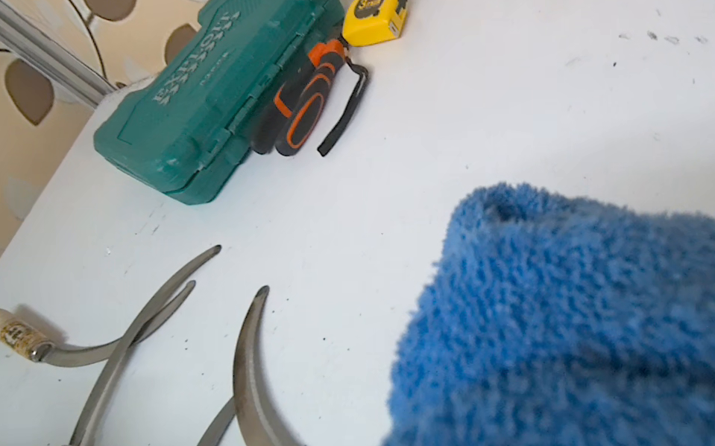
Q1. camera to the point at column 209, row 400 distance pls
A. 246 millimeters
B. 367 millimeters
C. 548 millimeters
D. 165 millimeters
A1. B.

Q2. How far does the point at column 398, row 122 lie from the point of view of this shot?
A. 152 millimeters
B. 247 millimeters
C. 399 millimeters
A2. C.

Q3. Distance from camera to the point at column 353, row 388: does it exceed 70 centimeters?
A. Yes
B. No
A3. B.

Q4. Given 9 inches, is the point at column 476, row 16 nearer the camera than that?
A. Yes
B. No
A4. B.

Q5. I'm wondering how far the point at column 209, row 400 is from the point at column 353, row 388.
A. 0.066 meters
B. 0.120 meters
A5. B.

